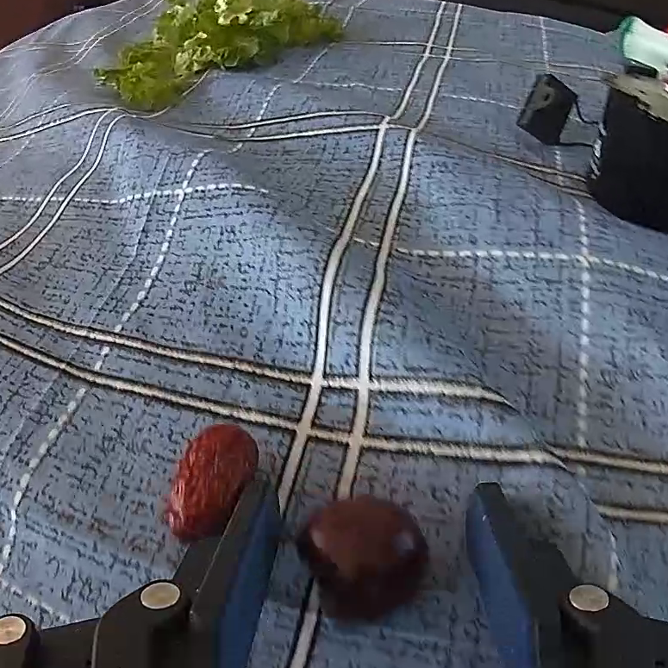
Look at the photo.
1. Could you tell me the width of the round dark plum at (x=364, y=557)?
Around 2.5 cm
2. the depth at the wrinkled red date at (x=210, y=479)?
Around 11.4 cm
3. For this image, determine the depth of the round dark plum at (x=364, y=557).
Around 10.3 cm
